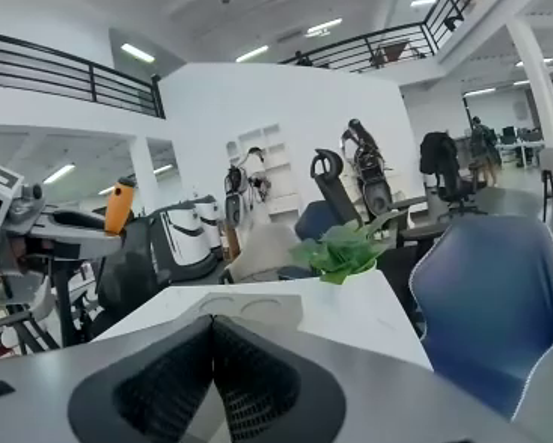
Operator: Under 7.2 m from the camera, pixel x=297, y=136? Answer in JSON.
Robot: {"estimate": true}
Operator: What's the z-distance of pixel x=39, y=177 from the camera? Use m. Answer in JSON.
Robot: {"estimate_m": 3.05}
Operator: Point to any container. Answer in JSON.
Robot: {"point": [240, 309]}
